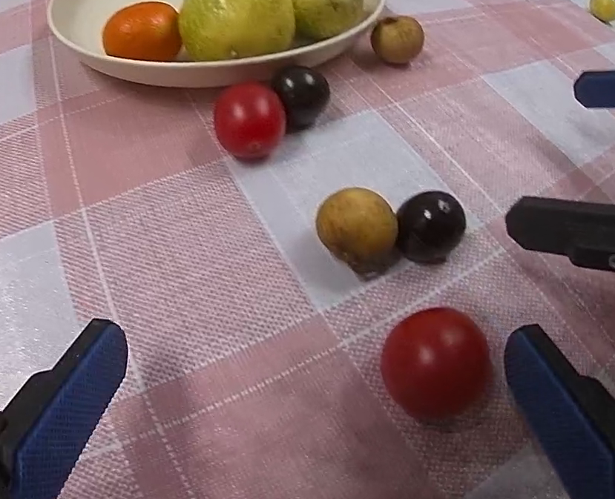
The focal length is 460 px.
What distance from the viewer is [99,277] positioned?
0.477ft

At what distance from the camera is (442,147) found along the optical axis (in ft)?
0.64

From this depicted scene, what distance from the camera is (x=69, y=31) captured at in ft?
0.67

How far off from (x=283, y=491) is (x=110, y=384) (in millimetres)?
55

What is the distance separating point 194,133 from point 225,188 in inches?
1.38

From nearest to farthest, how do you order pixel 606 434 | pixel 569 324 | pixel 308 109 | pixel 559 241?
pixel 606 434 < pixel 559 241 < pixel 569 324 < pixel 308 109

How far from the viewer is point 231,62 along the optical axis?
0.17 meters

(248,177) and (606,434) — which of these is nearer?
(606,434)

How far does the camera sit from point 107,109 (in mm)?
192

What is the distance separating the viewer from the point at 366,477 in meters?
0.12

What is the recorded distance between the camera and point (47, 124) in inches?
7.22

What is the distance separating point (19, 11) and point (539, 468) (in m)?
0.39

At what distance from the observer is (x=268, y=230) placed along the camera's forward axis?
163mm

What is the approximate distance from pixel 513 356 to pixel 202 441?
0.09m

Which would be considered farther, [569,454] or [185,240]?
[185,240]

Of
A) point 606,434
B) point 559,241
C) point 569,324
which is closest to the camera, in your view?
point 606,434

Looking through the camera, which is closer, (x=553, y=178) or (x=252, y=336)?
(x=252, y=336)

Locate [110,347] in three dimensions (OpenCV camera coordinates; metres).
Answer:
(-0.048, 0.025, 0.103)

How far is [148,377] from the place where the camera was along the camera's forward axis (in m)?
0.13

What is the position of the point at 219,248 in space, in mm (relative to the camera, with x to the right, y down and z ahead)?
(-30, 0, 157)

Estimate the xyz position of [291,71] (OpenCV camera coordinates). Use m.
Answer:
(-0.007, -0.074, 0.179)

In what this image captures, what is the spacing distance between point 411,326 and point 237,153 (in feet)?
0.31

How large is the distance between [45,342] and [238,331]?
65 millimetres
